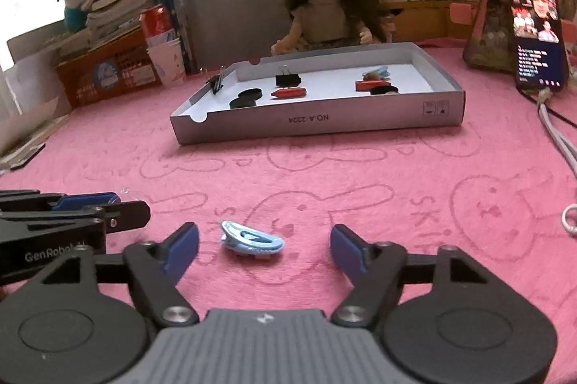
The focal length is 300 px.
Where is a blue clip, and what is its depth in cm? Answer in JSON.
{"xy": [251, 243], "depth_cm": 16.6}
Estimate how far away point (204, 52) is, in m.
0.638
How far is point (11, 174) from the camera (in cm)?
42.3
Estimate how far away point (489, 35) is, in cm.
32.4
